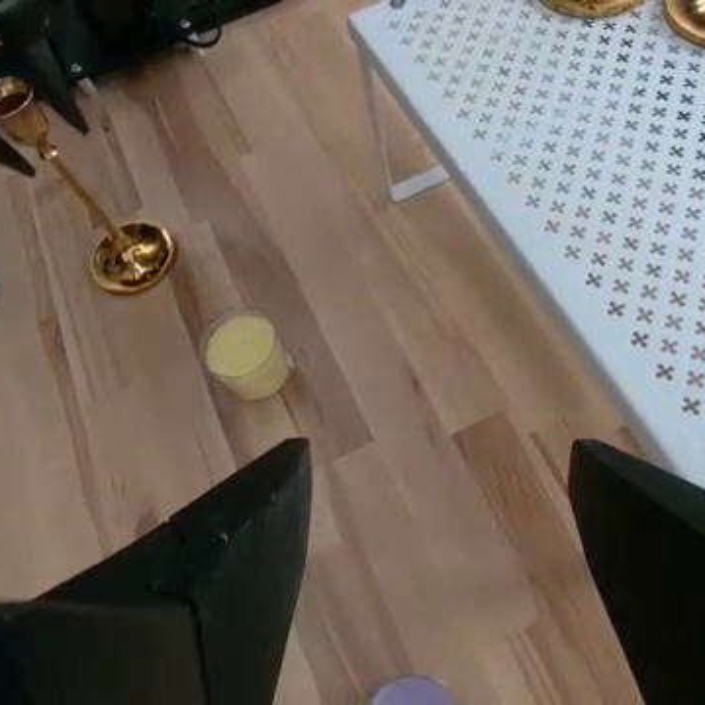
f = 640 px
> How wide is the yellow candle from the gripper's point of view?
About 4.5 centimetres.
> Give the depth of the yellow candle relative to the camera.
About 39.9 centimetres.
> what depth is the brass candle stick holder at column 134, row 253 at
About 48.5 centimetres.
> Find the distance between the yellow candle at column 247, row 361 and the brass candle stick holder at column 134, row 253.
About 16.0 centimetres.
